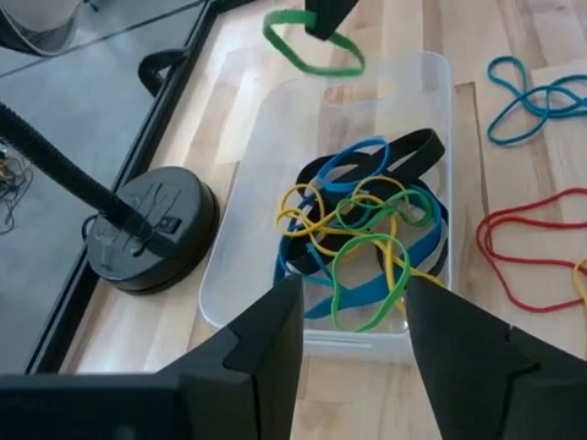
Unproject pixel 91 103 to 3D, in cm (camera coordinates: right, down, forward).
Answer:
(-135.2, -78.4, 274.5)

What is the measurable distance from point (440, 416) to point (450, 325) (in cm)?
2.2

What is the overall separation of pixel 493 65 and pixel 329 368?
0.29 metres

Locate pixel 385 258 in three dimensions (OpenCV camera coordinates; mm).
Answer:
(57, 24, 240)

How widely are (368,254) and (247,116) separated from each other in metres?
0.24

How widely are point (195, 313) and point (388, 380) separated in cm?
16.8

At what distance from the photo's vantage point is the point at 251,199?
37.3cm

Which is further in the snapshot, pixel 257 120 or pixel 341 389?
pixel 257 120

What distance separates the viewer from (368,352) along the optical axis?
0.823 ft

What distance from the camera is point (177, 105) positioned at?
1.714ft

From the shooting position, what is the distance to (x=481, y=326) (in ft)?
0.24

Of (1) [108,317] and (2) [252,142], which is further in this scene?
(2) [252,142]

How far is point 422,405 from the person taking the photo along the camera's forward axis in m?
0.22

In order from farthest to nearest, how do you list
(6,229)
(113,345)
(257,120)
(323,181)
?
(6,229), (257,120), (113,345), (323,181)

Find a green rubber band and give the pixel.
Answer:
(311, 54)

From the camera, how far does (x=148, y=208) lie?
37.8 cm

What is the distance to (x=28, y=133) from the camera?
31.4 cm

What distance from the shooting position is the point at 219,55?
1.807 feet
